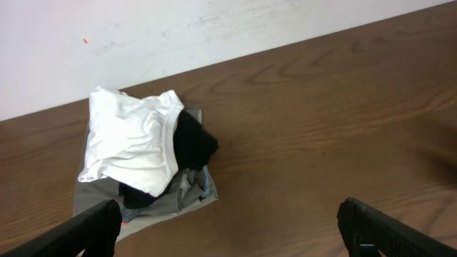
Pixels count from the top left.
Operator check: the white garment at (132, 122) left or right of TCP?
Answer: left
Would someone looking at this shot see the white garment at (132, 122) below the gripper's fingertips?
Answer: no
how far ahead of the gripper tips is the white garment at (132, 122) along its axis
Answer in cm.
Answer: around 33.3 cm
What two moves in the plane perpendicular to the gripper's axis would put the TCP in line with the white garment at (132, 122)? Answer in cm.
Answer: left: 18.8 cm and down: 11.2 cm
